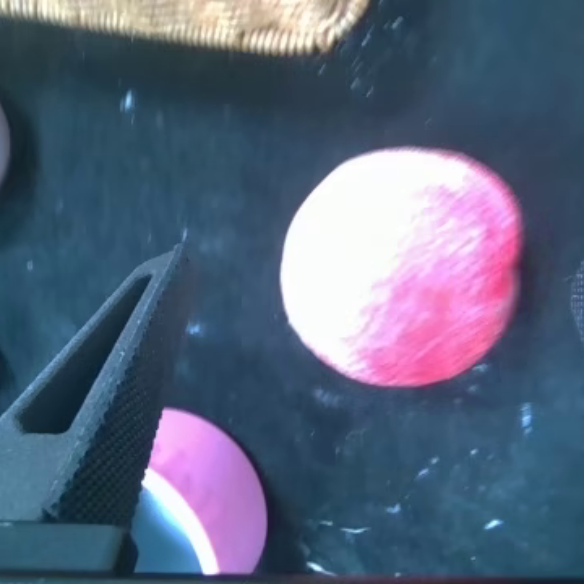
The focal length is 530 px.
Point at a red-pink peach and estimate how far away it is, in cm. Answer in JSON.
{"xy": [403, 268], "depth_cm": 12.1}
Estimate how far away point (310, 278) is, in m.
0.135
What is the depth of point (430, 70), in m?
0.180
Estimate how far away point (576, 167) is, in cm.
17.2
